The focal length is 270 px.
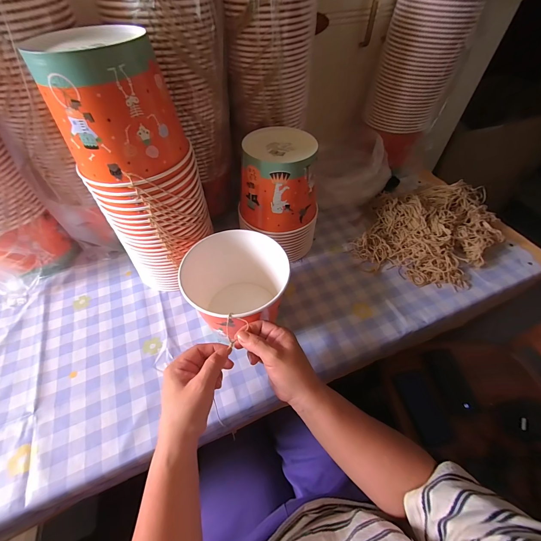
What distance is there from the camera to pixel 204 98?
0.439 metres

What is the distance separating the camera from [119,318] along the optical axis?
0.501 m

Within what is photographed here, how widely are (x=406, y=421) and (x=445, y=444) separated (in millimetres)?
91

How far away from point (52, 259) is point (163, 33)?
1.518ft

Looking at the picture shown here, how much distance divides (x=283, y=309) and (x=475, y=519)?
0.346 meters

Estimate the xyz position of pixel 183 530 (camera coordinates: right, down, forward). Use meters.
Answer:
(-0.090, 0.269, 0.276)

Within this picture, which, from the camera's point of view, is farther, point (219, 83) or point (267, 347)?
point (219, 83)

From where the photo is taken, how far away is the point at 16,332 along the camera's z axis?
0.486m

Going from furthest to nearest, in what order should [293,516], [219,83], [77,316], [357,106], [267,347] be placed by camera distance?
1. [357,106]
2. [77,316]
3. [219,83]
4. [293,516]
5. [267,347]

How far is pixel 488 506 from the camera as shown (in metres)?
0.254

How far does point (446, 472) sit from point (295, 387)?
0.200 meters

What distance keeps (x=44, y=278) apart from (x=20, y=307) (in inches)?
2.70

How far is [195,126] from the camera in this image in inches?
18.17

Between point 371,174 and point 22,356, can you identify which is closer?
point 22,356

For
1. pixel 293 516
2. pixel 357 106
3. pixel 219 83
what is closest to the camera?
pixel 293 516

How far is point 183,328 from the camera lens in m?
0.486

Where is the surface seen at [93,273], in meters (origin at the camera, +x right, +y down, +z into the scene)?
(-0.378, 0.006, 0.569)

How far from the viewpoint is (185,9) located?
35.8cm

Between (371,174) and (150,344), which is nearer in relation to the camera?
(150,344)

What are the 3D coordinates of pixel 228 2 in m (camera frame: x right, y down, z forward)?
(-0.063, -0.402, 0.400)

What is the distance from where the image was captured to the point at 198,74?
0.418 metres

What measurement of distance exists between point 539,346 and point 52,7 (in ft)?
4.041

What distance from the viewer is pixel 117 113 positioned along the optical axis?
0.300 metres
